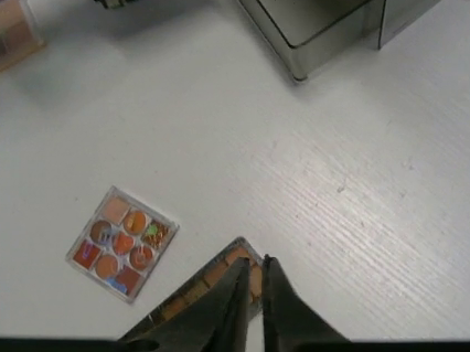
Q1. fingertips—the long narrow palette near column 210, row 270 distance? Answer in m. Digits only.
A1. 0.187

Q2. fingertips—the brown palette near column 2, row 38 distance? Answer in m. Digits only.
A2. 0.408

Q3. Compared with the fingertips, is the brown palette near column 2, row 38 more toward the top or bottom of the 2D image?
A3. top

